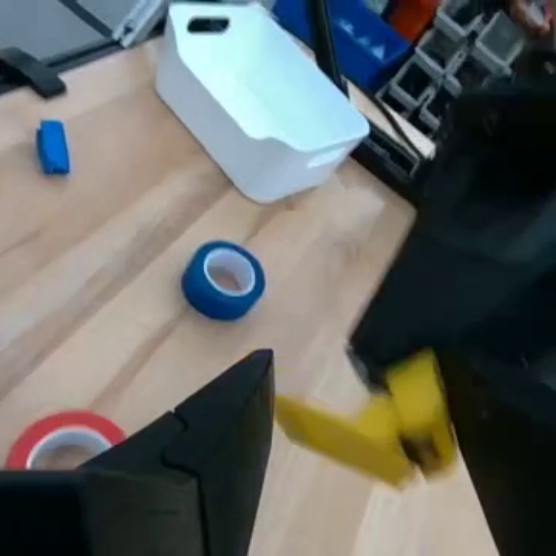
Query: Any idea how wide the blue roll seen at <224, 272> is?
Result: 2.3 inches
